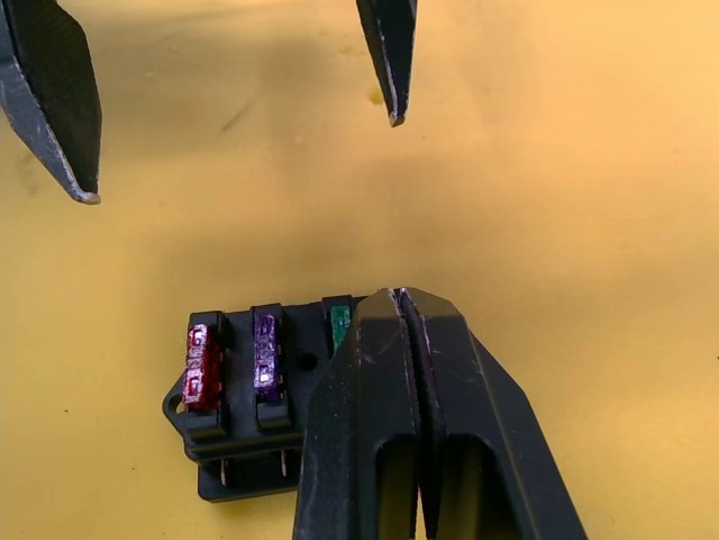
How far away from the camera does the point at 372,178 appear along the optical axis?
0.16m

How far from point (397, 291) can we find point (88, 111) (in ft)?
0.29

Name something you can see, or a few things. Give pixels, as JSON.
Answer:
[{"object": "green fuse", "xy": [338, 322]}]

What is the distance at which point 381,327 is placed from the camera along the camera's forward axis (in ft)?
0.25

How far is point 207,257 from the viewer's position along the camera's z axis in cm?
14.6

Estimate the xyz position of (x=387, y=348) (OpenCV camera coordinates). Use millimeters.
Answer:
(4, 13, 71)

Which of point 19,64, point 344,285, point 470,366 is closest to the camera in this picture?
point 470,366

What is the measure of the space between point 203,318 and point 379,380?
67 millimetres

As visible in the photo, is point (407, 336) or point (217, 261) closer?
point (407, 336)

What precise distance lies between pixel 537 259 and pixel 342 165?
7.4cm

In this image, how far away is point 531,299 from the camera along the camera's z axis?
4.96 inches

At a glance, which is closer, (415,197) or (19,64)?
(19,64)

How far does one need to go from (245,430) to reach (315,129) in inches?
4.48

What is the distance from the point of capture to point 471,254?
13.6 cm

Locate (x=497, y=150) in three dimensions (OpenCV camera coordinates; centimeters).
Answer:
(4.8, -4.1, 15.6)

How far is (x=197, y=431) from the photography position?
0.333ft

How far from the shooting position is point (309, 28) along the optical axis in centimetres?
20.4

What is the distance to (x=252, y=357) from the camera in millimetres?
114
